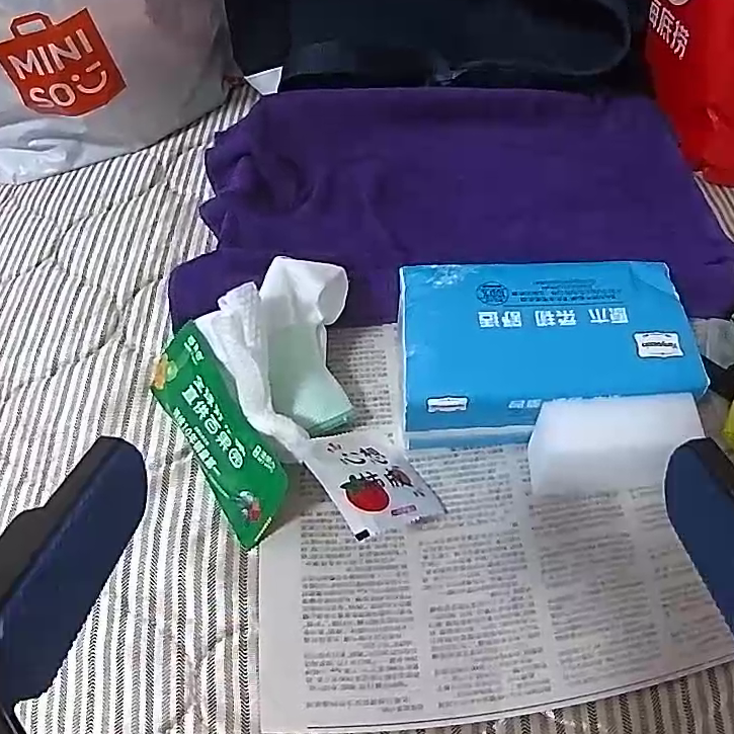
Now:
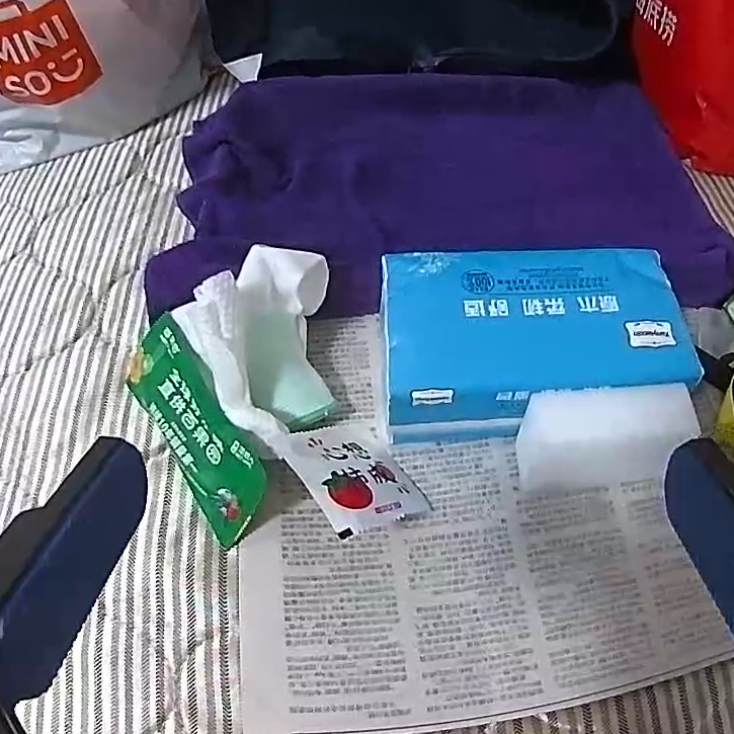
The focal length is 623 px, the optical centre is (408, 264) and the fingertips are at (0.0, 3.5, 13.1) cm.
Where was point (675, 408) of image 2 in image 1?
[682, 417]
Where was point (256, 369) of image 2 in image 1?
[278, 377]
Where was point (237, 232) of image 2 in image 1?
[258, 243]
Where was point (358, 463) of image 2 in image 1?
[376, 467]
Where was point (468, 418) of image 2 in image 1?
[482, 425]
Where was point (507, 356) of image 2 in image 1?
[520, 366]
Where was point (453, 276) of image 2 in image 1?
[468, 288]
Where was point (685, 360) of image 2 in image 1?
[692, 371]
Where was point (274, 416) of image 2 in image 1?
[295, 422]
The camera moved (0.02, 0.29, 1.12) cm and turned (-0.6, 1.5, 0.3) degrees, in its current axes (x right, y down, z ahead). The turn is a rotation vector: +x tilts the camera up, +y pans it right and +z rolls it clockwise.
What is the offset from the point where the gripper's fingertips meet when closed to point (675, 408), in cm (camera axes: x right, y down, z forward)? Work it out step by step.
Same point in image 1: (682, 417)
Lens distortion: too large to triangulate
Estimated depth: about 27.0 cm
Right of the camera: about 12.7 cm
Down from the camera: about 6.8 cm
Offset = (right, down, depth) - fingertips = (12.7, 6.8, 27.0) - (0.0, 3.5, 13.1) = (12.7, 3.3, 13.9) cm
Is that point where the fingertips would close? no
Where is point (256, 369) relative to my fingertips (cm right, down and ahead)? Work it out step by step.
Same point in image 1: (278, 377)
Lens distortion: small
Corrected for the turn = (278, 377) rotated by (0.6, -1.5, -0.3) degrees = (262, 372)
Parallax in x = 262 - 256 = 6 px, too small to triangulate
Estimated depth: about 30.1 cm
Right of the camera: about -7.6 cm
Down from the camera: about 5.3 cm
Offset = (right, down, depth) - fingertips = (-7.6, 5.3, 30.1) - (0.0, 3.5, 13.1) = (-7.6, 1.8, 17.0) cm
Is that point where the fingertips would close? no
